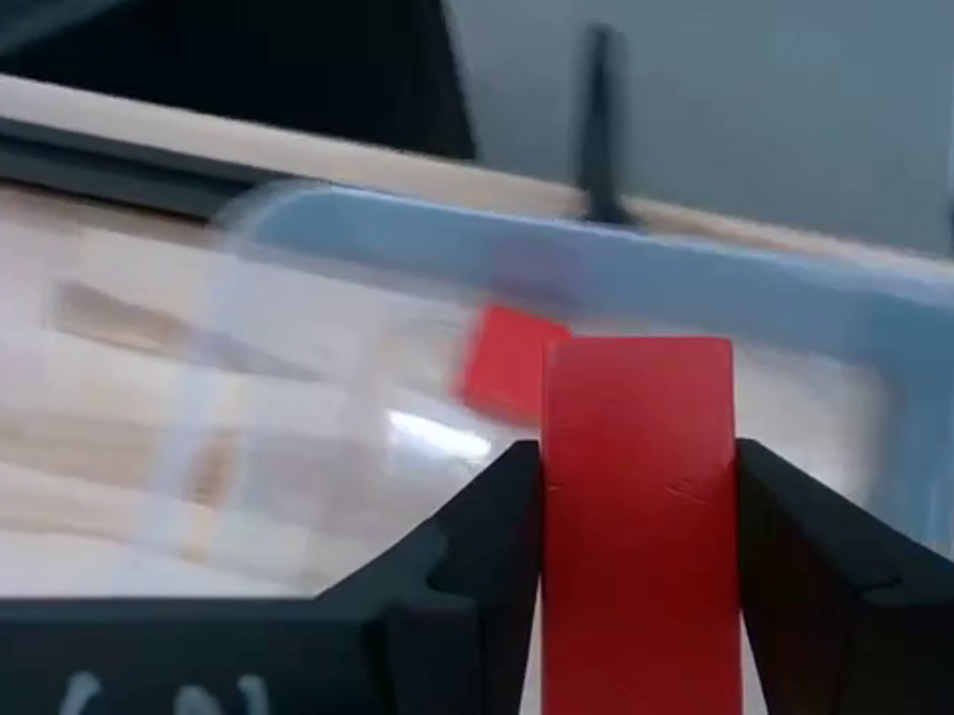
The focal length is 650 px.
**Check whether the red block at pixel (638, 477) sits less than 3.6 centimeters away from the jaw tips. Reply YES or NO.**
YES

